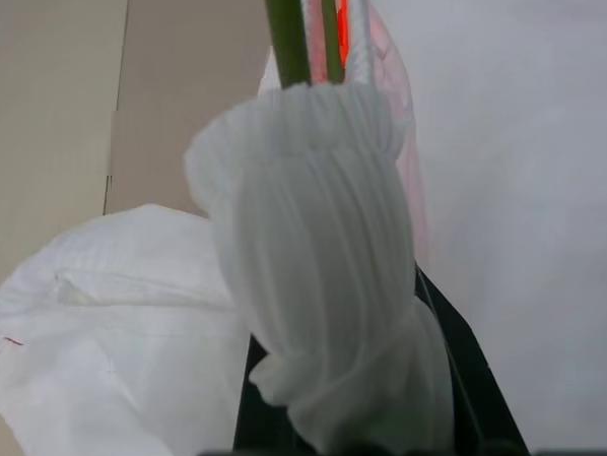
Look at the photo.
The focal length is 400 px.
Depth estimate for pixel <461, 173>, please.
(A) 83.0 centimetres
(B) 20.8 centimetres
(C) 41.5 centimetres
B
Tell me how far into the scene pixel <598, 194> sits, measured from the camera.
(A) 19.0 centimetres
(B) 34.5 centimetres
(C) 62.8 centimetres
A
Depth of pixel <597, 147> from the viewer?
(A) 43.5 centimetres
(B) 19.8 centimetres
B
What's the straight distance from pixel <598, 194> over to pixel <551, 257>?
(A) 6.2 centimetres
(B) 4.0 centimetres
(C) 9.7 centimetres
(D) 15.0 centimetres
B
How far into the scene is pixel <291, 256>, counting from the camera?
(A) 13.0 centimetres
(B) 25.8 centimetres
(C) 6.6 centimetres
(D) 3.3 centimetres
C
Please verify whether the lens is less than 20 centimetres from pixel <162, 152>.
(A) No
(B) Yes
A
